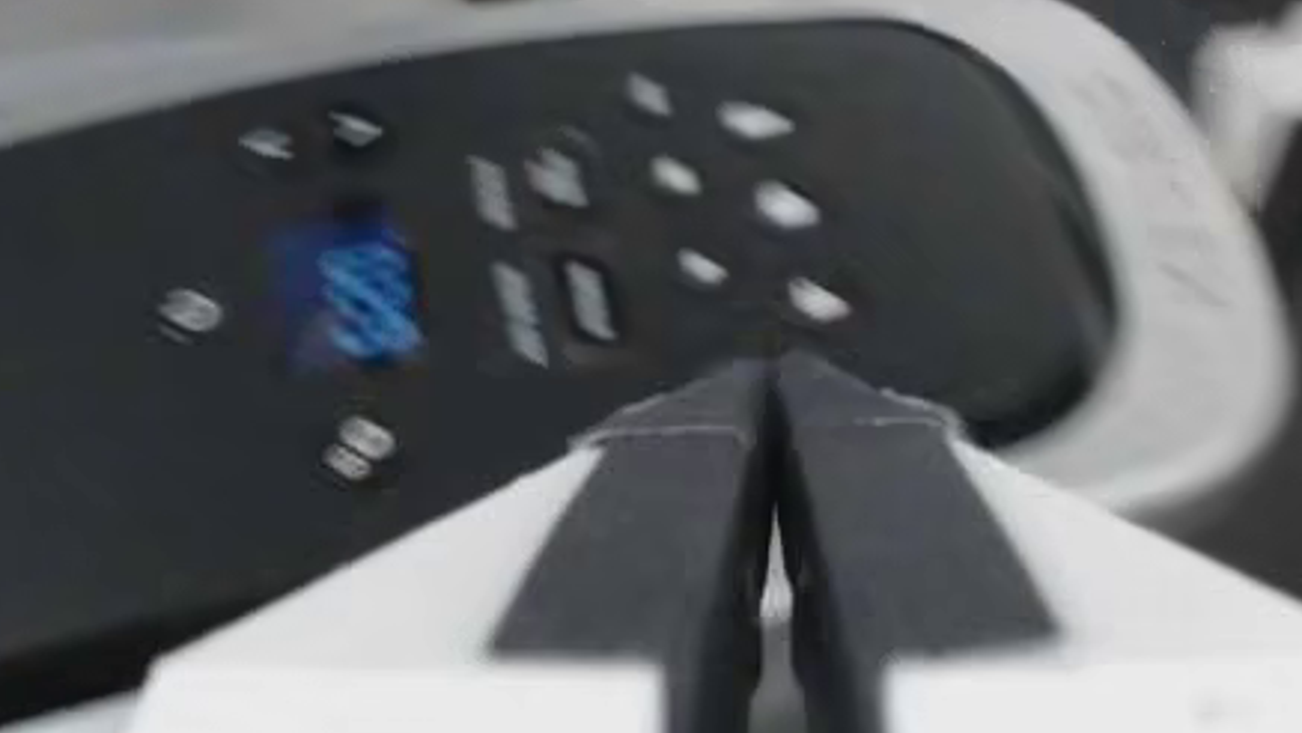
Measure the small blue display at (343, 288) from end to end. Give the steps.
True span ~ 1.8 cm
Endpoints: (281, 298), (416, 278)
Span in the image = sqrt((416 - 281)**2 + (298 - 278)**2) = 136 px
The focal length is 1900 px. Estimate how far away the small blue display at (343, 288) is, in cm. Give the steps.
Depth = focal length * true span / span in the image = 1900 * 1.8 / 136 = 25.1 cm
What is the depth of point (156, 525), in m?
0.23
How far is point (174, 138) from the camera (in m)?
0.27
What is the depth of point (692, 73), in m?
0.27
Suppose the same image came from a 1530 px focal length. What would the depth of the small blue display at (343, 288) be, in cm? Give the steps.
Depth = focal length * true span / span in the image = 1530 * 1.8 / 136 = 20.2 cm
